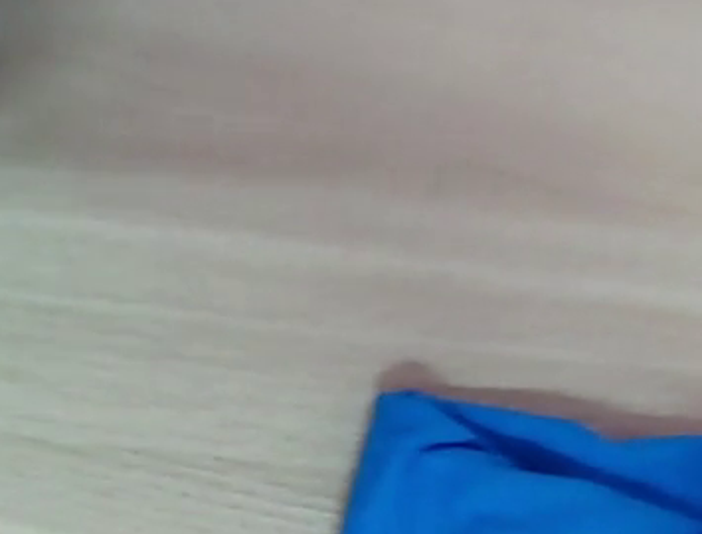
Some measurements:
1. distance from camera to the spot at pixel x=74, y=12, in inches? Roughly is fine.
The depth is 11 in.
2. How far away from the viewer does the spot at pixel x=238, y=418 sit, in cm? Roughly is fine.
It's 25 cm away.
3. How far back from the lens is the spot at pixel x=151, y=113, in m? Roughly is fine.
Its depth is about 0.27 m.
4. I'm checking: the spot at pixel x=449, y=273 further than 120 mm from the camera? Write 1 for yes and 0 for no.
1
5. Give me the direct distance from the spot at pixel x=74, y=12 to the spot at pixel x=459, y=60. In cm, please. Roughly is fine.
About 14 cm apart.
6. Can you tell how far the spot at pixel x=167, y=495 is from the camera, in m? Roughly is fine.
About 0.24 m.
